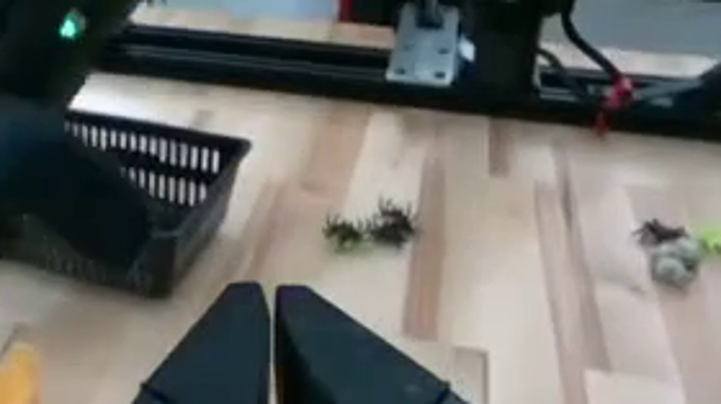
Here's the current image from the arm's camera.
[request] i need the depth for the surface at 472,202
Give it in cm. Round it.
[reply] 55
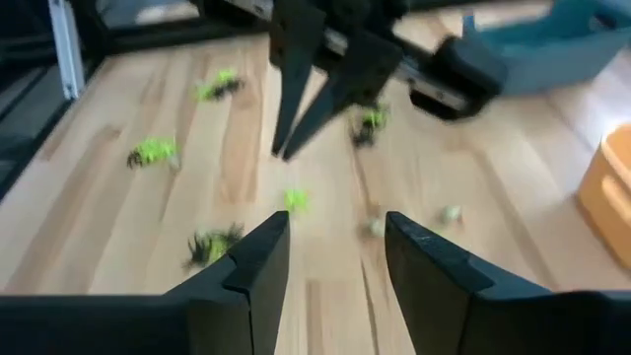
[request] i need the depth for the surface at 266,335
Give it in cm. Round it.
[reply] 7
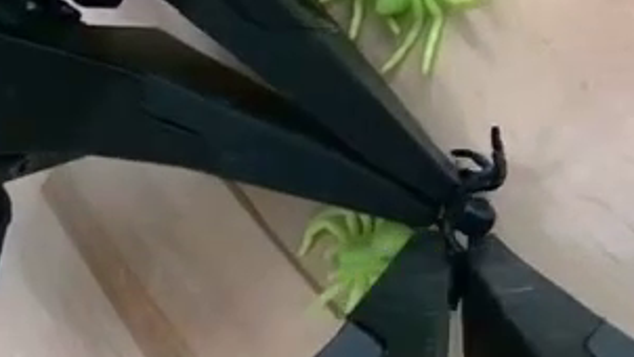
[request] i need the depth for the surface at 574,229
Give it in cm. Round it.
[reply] 11
